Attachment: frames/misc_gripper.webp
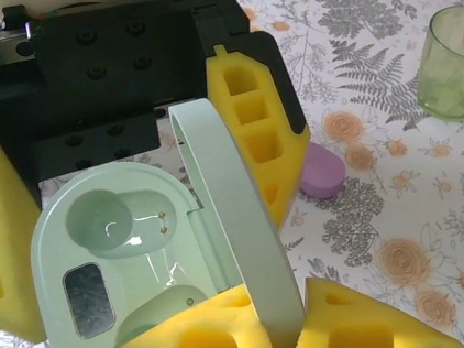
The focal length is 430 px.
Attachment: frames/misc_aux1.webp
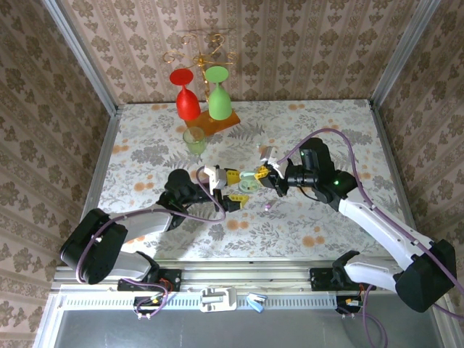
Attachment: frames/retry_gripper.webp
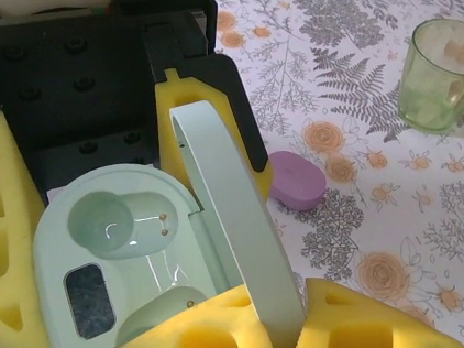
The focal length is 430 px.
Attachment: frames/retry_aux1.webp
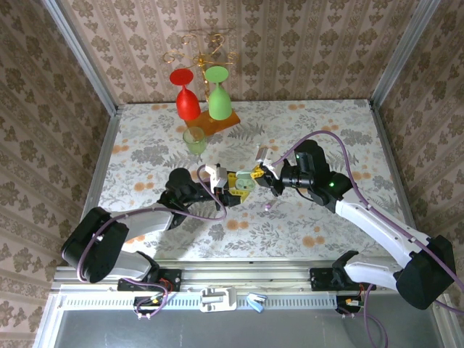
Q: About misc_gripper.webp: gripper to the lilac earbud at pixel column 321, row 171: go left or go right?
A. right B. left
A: A
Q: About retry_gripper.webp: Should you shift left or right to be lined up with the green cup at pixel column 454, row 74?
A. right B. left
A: A
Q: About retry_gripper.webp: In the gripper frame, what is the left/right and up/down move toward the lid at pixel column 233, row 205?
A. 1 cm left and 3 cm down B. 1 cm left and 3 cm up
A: B
